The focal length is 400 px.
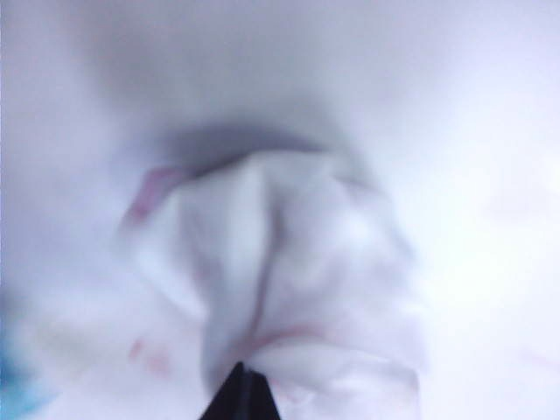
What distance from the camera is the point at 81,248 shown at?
0.394 feet

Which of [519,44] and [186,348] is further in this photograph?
[186,348]

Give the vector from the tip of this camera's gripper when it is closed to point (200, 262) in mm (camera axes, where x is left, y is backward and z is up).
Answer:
(15, -17, 23)

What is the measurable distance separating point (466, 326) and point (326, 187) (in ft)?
0.266

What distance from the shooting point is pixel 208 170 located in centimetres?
10.6

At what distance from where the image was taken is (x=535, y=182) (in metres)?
0.112

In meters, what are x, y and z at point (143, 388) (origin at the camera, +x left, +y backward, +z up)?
(0.057, -0.158, -0.070)

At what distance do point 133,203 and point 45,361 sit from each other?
8.3 cm

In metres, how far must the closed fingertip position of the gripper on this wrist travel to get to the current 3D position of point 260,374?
0.006

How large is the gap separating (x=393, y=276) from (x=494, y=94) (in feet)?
0.193

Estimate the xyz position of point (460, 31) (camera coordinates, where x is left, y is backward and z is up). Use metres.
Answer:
(-0.038, -0.088, 0.040)

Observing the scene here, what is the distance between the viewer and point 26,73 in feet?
0.299

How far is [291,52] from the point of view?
9.0 cm

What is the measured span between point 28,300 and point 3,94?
2.77 inches

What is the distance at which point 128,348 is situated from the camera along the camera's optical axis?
0.479 feet

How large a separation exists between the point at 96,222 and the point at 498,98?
0.369ft

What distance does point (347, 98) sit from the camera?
0.097 m

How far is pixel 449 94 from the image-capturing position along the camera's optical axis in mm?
97

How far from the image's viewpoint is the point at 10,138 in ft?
0.329

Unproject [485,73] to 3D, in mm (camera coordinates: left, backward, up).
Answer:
(-46, -94, 32)

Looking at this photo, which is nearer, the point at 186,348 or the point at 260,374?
the point at 260,374

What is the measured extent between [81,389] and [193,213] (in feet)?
0.336

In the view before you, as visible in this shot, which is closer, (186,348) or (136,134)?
(136,134)

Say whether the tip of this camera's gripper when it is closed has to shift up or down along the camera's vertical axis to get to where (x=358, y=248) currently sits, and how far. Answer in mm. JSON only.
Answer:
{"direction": "up", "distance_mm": 27}

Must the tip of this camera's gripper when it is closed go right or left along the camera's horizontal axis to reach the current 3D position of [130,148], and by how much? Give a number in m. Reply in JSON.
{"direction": "left", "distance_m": 0.031}
